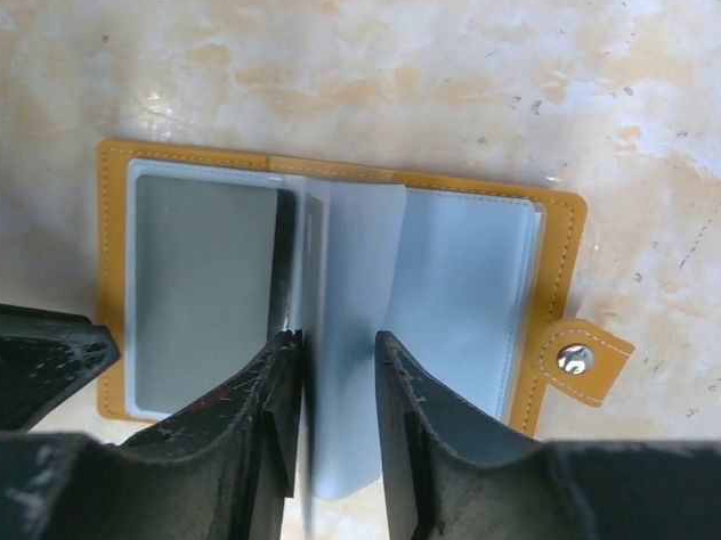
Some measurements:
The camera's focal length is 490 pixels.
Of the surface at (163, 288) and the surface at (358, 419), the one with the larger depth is the surface at (163, 288).
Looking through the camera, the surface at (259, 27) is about 15.7 cm away.
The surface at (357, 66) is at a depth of 15.8 cm.
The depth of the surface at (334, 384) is 14.7 cm.
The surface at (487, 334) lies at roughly 17.5 cm from the camera.
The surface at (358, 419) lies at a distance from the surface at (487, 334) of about 5.5 cm.
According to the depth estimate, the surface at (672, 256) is 16.6 cm from the camera.
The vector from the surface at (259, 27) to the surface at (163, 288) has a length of 9.5 cm.
